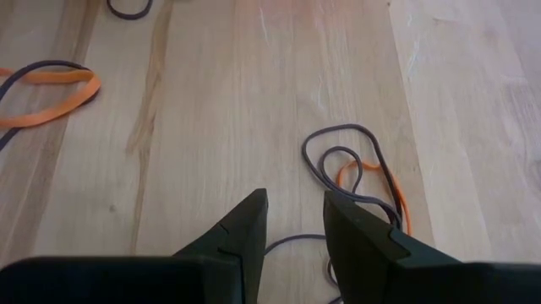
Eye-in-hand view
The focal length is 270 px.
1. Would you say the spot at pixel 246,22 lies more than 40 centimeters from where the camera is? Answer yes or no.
No.
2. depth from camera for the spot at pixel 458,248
Around 18.7 centimeters.
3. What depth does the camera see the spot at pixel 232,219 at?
Around 7.7 centimeters.
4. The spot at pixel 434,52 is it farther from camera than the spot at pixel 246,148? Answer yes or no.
Yes.
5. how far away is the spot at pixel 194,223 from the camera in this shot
Depth: 15.5 centimeters.
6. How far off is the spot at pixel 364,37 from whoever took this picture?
About 23.4 centimeters from the camera.
